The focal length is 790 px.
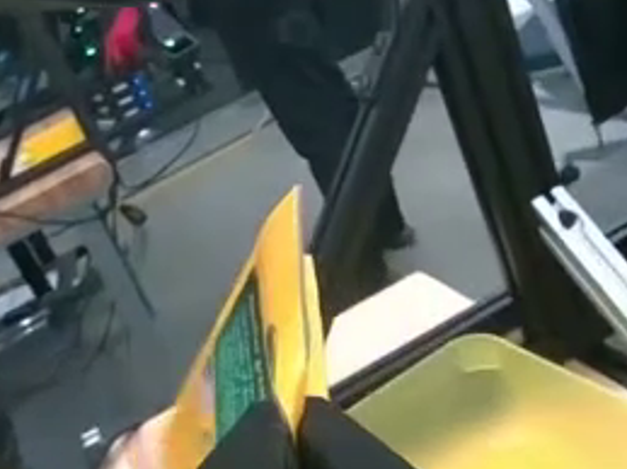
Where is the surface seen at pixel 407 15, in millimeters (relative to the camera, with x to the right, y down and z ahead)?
(43, -104, 391)

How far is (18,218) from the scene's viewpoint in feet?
5.42

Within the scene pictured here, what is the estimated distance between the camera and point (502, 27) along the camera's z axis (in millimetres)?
408

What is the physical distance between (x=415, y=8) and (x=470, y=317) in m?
0.19

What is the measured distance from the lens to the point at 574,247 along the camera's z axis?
0.44 m

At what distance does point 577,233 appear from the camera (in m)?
0.44

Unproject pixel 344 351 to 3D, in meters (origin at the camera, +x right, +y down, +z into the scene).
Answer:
(0.021, 0.084, 0.558)

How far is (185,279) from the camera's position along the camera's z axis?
272.0 cm

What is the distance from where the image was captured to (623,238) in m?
0.53

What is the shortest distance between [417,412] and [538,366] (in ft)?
0.23

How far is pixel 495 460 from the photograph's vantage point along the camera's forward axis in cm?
42.6

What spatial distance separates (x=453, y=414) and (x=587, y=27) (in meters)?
1.48

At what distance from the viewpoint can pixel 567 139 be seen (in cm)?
245.8

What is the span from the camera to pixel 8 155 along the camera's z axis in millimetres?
1805

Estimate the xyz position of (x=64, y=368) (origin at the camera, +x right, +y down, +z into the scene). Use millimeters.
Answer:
(-802, 430, 2421)

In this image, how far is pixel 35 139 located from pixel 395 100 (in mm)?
1625

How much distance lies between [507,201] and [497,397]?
106 millimetres
